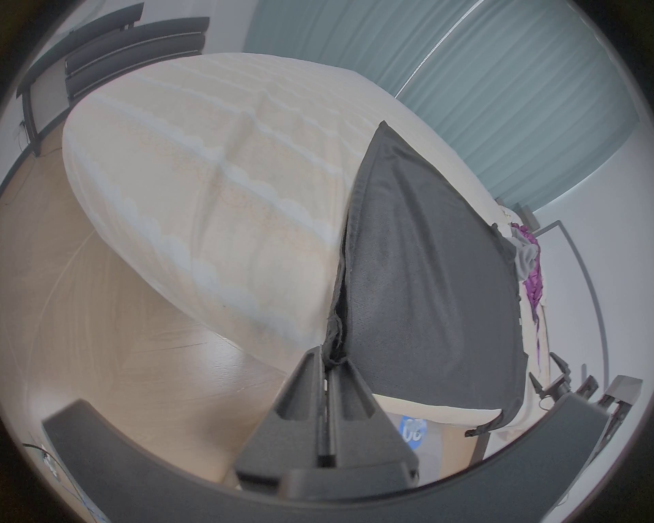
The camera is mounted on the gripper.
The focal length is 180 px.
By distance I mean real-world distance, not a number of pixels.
> Work out how far the point at (172, 262) is from the point at (172, 332).
Approximately 44.3 cm.
> Work out how far the point at (189, 347) is from the point at (243, 148).
Approximately 48.5 cm.
> Work out how far the point at (190, 129) is from the point at (287, 195).
Approximately 11.9 cm.
> is the point at (189, 347) more distant from the lens than the point at (287, 195)
Yes.
> Work out how far the point at (190, 129) is from the camera's viewpoint.
Approximately 11.3 cm.
